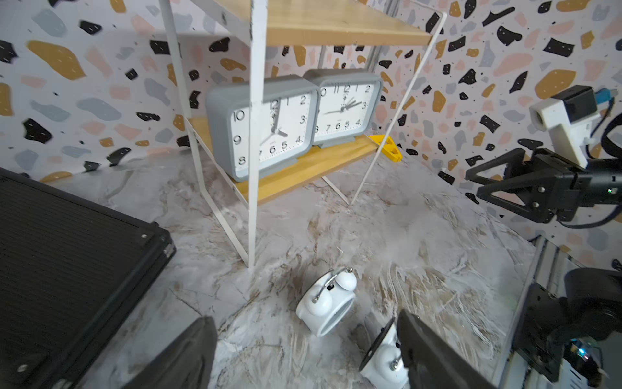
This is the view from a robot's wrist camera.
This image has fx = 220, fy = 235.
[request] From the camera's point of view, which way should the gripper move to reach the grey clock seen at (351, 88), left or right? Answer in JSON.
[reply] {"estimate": "right"}
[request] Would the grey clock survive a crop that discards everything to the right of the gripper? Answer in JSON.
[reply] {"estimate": "no"}
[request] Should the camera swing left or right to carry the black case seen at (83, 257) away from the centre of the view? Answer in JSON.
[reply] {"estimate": "right"}
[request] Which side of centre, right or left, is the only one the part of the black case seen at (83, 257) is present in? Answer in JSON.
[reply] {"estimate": "left"}
